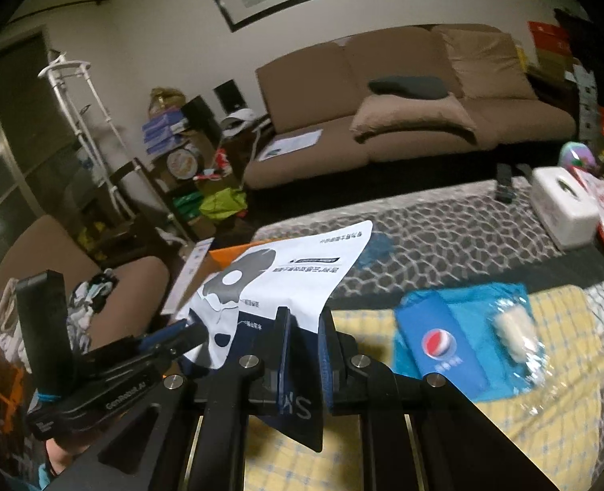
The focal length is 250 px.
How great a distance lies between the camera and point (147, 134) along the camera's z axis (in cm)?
145.7

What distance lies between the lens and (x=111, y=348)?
6.31 inches

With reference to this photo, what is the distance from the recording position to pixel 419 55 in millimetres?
1020

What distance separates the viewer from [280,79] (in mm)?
1342

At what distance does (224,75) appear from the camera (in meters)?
1.44

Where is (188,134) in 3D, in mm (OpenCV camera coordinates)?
(-798, -781, 1487)

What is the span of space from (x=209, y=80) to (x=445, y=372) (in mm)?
2055

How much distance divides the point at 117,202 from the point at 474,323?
1.37 meters

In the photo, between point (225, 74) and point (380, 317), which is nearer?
point (380, 317)

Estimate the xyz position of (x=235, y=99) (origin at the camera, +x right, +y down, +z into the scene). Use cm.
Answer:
(-46.5, -103.1, 147.9)

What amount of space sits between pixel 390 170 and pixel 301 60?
3.160ft

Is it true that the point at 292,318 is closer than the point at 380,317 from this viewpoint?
Yes

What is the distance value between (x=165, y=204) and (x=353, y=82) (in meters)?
1.29

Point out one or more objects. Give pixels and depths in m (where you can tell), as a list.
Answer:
- clear bag (515, 336)
- yellow checked cloth (540, 421)
- white tissue box (564, 208)
- blue Pepsi pouch (443, 344): 0.262 m

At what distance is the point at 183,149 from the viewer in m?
1.43

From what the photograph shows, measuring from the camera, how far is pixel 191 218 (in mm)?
1617

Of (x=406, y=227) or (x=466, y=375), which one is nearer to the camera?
(x=466, y=375)

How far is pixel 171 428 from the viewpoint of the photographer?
47 mm
